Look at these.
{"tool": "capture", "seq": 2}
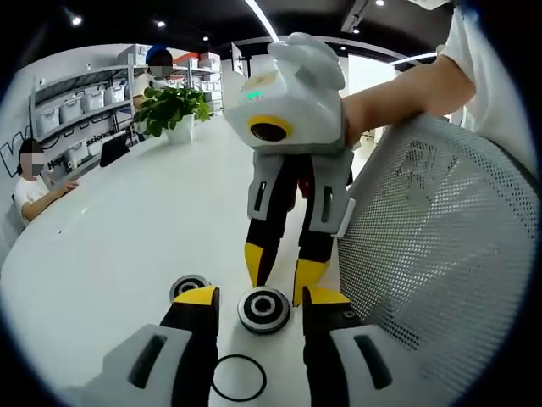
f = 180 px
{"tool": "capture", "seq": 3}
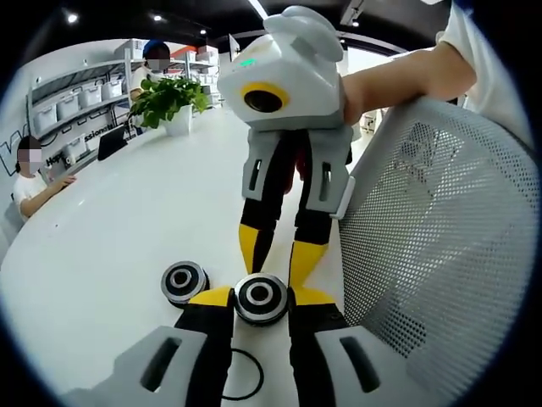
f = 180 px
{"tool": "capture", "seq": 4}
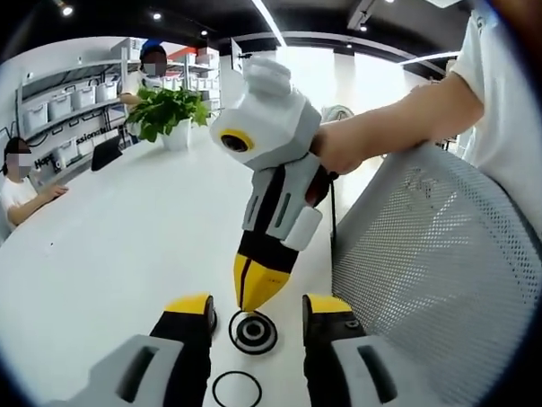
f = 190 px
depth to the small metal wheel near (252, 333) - 5.7in
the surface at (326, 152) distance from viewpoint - 6.6in
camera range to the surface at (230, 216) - 12.9in
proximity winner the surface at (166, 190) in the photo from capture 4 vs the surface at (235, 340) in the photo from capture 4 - The surface at (235, 340) in the photo from capture 4
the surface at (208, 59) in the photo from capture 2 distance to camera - 121.3in
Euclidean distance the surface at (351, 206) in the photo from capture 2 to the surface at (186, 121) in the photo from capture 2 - 31.6in
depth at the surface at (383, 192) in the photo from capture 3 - 6.6in
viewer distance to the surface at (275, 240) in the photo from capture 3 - 7.5in
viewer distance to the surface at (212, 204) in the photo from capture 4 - 14.3in
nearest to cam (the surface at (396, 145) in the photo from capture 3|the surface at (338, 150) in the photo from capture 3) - The surface at (338, 150) in the photo from capture 3
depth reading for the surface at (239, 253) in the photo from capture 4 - 6.6in
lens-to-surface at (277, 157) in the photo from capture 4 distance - 5.8in
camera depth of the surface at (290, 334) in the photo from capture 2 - 4.8in
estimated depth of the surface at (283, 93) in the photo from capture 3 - 3.4in
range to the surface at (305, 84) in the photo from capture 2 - 3.3in
